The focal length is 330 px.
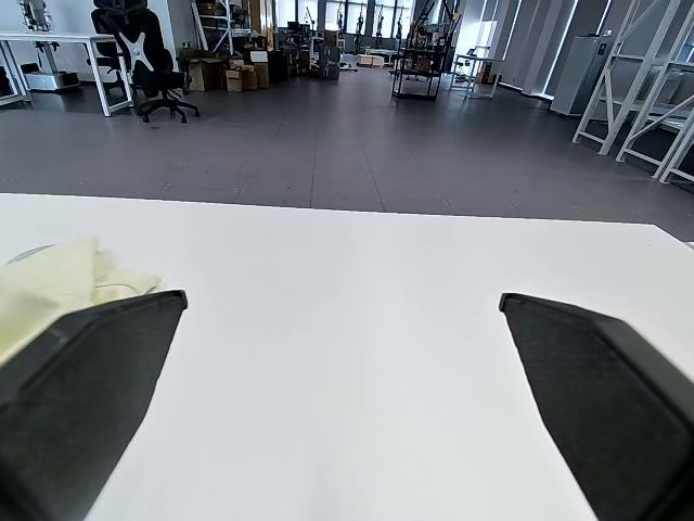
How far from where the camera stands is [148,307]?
8.3cm

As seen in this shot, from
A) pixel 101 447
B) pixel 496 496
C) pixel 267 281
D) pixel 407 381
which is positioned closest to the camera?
pixel 101 447

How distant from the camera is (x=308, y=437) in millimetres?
188

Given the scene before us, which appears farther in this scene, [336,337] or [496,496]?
[336,337]

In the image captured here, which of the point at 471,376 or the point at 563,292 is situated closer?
the point at 471,376

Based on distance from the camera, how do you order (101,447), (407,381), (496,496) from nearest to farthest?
(101,447) → (496,496) → (407,381)

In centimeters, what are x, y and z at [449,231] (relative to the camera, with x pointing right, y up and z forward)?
(12.7, 5.8, 40.6)

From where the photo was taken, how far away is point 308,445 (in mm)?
184

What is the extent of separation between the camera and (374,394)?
0.214 m

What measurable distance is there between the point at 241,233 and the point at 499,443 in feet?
0.994

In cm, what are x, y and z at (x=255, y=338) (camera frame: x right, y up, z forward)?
(-6.8, -4.4, 24.4)

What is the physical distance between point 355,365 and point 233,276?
0.146 metres

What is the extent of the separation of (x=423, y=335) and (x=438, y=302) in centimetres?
4.9

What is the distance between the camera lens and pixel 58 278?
276mm

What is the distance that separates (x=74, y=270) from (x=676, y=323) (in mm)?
546

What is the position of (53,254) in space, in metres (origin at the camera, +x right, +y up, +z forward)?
(-0.272, 0.023, 0.304)

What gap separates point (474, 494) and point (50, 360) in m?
0.192

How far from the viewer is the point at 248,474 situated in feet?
0.554

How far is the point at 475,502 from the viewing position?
0.169m

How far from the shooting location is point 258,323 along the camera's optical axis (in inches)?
10.10

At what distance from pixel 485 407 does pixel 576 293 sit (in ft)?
0.630

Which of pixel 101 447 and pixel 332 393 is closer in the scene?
pixel 101 447

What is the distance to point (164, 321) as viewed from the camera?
0.090 meters
